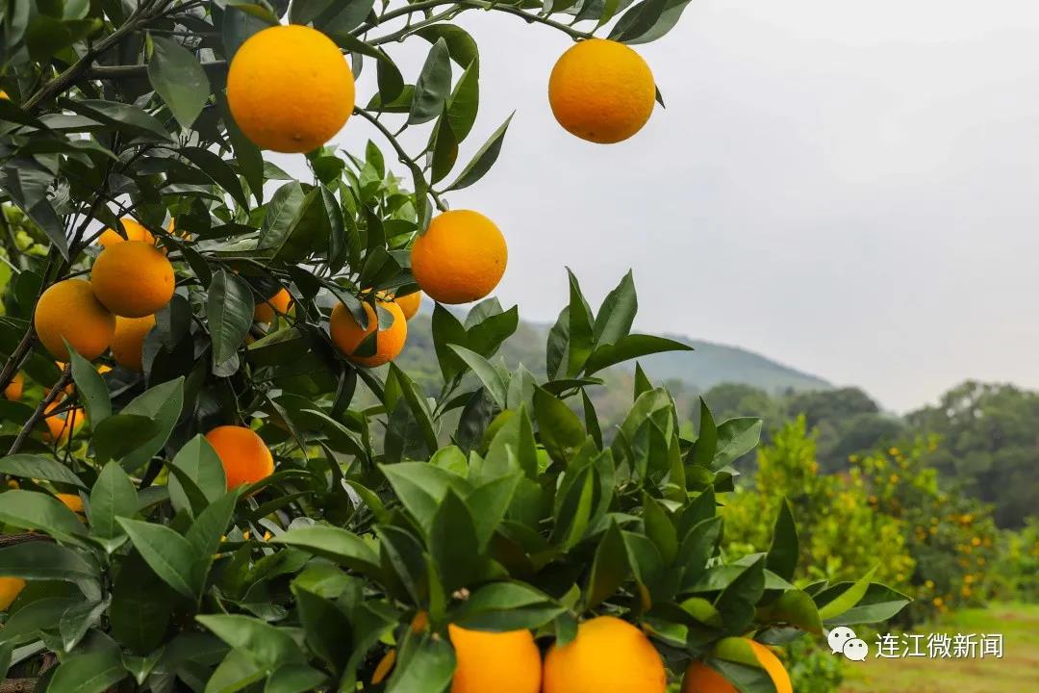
### What's the z-distance of the tree branch near [41, 409] from the camera?
In this image, the depth of the tree branch near [41, 409] is roughly 119.9cm.

### Which is more close to camera, the orange fruit near [290, 89] or the twig near [402, 155]?
Comparing the orange fruit near [290, 89] and the twig near [402, 155], the smaller distance from the camera belongs to the orange fruit.

### What's the range from the camera to point [271, 108]?
Looking through the camera, point [271, 108] is about 87.4cm away.

### I need to know: is point [316, 425] nearer the camera than point [570, 552] is? Yes or no?
No.

### I want to know how far point [570, 552] is from the tree branch near [41, 409].
The segment joining point [570, 552] and the tree branch near [41, 409] has a length of 54.1cm.

### Along the viewing direction, how far away is the green leaf near [333, 546]?
The green leaf near [333, 546] is at a depth of 84.8cm.

